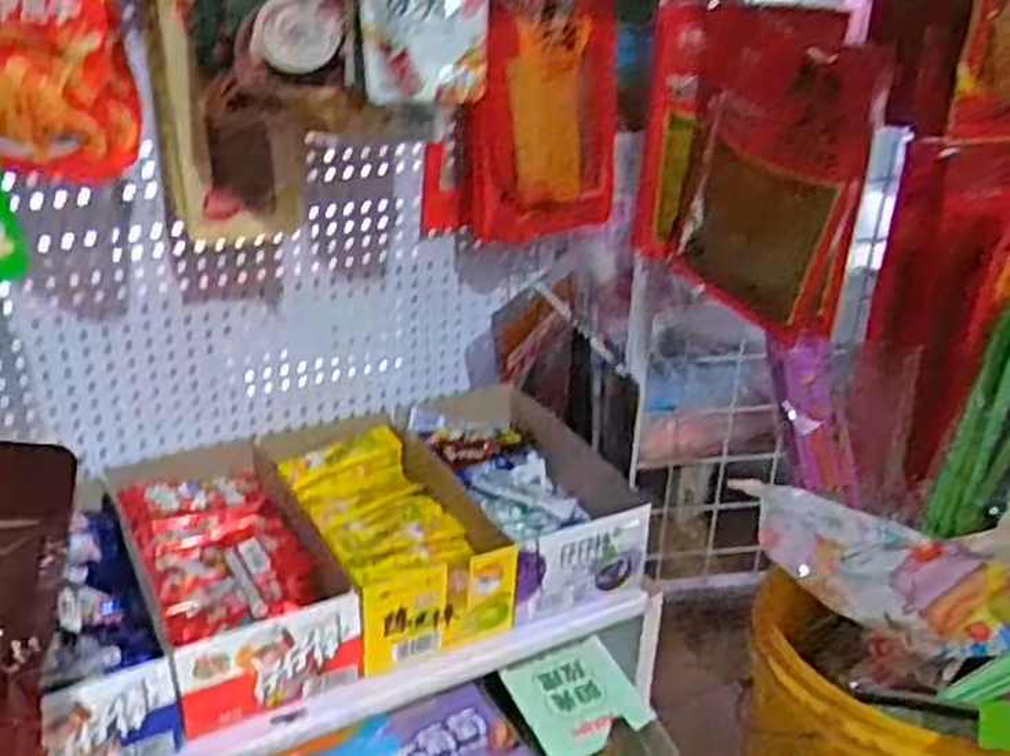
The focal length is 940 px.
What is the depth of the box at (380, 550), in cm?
76.5
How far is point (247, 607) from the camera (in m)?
0.680
